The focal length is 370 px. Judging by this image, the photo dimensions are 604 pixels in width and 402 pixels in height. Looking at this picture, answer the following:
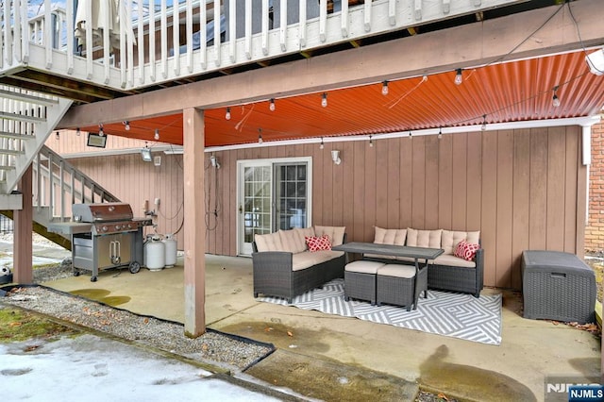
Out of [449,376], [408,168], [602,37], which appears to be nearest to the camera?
[602,37]

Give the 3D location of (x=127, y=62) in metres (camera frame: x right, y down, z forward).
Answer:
(-1.78, -1.41, 3.81)

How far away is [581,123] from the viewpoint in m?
4.85

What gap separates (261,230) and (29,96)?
4.53 metres

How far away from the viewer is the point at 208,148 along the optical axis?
827 centimetres

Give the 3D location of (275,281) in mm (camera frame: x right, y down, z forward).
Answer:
(-347, 1041, 4816)

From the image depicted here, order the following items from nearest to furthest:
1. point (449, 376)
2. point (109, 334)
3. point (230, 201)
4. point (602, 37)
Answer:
1. point (602, 37)
2. point (449, 376)
3. point (109, 334)
4. point (230, 201)

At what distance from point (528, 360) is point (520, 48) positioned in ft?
8.18

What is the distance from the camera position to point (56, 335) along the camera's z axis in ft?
11.8

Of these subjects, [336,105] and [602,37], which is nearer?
[602,37]

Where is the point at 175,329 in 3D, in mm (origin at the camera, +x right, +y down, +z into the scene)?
(-1288, 1307, 3787)

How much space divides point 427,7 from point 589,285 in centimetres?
340

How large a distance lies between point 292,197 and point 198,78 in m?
3.98

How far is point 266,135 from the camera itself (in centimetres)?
655

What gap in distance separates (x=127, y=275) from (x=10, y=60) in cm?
405

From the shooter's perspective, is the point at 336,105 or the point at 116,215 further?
the point at 116,215

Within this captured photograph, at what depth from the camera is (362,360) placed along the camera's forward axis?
3.09 m

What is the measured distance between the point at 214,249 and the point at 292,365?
5.67 meters

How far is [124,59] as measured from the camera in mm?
3787

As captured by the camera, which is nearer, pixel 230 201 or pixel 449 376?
pixel 449 376

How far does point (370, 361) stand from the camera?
3.07m

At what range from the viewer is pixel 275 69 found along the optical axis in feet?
10.1

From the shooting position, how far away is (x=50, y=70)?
326 centimetres
